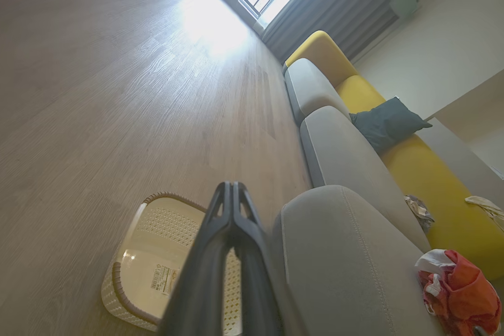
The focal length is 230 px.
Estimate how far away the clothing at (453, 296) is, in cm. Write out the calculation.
True span ≈ 14.2 cm
Opposite edges: (431, 314), (483, 275)
Span in the image = √((483 − 431)² + (314 − 275)²) = 65 px
Distance from the camera = focal length × true span / span in the image = 230 × 14.2 / 65 = 50.2 cm
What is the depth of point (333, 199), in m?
0.669
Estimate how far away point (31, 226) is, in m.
0.400
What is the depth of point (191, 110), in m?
0.965
